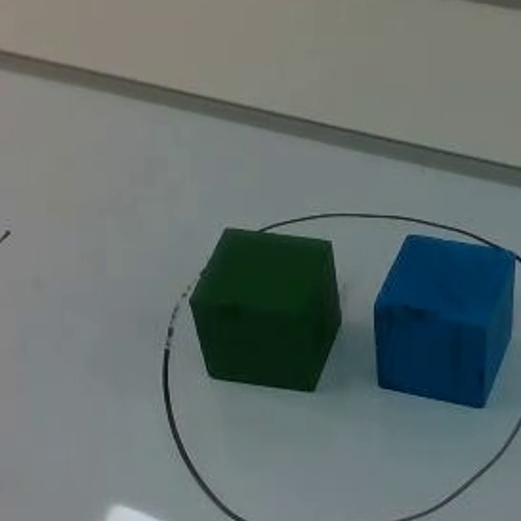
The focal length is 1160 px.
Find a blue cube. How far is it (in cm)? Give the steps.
Location: (449, 317)
Opposite edges: (427, 397), (458, 242)
Size in pixels = √((458 − 427)² + (397 − 242)²) = 158 px
Real size ≈ 6.9 cm
Depth = focal length × real size / size in pixels = 1160 × 6.9 / 158 = 50.7 cm
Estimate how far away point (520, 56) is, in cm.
70.5
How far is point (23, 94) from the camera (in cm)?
69.6
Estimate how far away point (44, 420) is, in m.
0.519
